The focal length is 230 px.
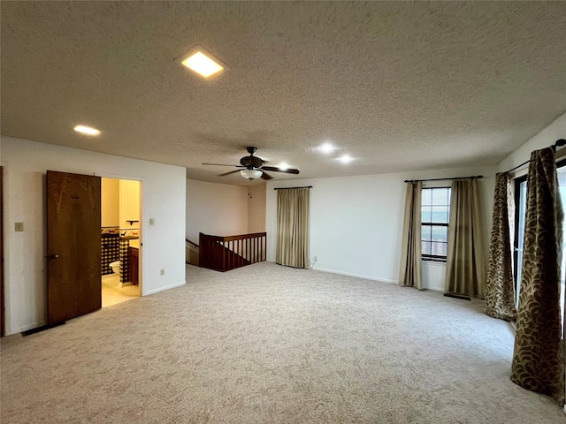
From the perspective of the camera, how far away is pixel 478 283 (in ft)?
13.6

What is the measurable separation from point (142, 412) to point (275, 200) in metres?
5.51

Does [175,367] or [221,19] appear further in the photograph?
[175,367]

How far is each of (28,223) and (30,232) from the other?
0.41 feet

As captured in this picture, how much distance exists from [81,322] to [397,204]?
579 cm

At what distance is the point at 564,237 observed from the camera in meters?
2.20

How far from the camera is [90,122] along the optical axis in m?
2.25

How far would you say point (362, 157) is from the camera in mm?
3678

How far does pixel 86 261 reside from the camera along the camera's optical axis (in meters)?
3.39

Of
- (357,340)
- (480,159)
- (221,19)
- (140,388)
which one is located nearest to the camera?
(221,19)

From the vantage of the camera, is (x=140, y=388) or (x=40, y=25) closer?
(x=40, y=25)

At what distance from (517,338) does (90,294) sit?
5196mm

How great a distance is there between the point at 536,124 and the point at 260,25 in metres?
2.76

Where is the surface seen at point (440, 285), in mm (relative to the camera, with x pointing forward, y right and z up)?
(4559, 3116, -1457)

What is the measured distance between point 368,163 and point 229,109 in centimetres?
299

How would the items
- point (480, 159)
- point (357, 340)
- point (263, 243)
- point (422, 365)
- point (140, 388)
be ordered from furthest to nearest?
point (263, 243) > point (480, 159) > point (357, 340) > point (422, 365) > point (140, 388)

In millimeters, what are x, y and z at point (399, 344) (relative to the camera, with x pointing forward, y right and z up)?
(2697, 1358, -1544)

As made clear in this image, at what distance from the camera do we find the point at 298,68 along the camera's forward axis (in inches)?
53.5

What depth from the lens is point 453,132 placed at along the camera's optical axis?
246 centimetres

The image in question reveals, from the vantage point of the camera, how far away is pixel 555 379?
1.92 meters

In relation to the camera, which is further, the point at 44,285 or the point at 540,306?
the point at 44,285

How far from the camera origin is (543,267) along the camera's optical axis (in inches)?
80.1

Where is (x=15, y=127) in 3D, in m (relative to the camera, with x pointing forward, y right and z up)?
(2.42, -2.80, 0.88)
